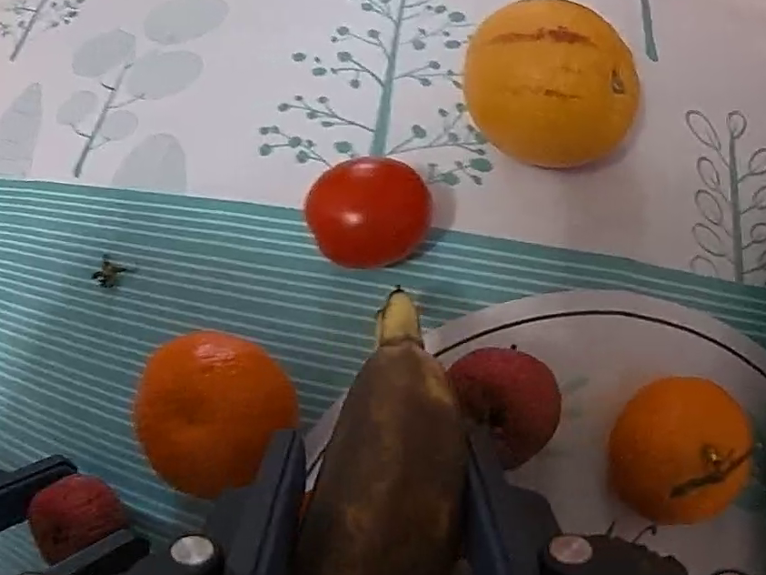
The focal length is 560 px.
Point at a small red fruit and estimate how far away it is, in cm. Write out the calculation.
Location: (510, 394)
Edge pixels: (476, 349), (546, 443)
Span in pixels = √((546 - 476)² + (443 - 349)²) = 117 px
True span ≈ 3.0 cm
Depth = focal length · true span / span in pixels = 560 · 3.0 / 117 = 14.4 cm
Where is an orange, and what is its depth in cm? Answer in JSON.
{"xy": [212, 398], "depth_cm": 13.1}
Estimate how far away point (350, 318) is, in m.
0.17
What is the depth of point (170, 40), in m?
0.22
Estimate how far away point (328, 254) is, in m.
0.16
